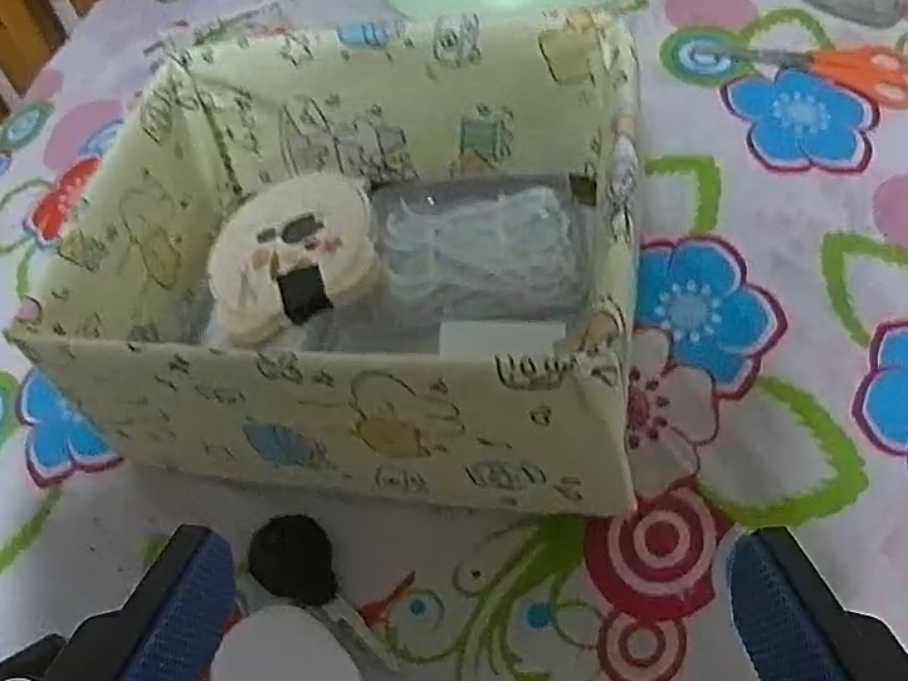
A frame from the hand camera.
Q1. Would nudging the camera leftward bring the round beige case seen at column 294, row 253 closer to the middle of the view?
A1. yes

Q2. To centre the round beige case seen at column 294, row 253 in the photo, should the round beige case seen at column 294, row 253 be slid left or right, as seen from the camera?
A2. right

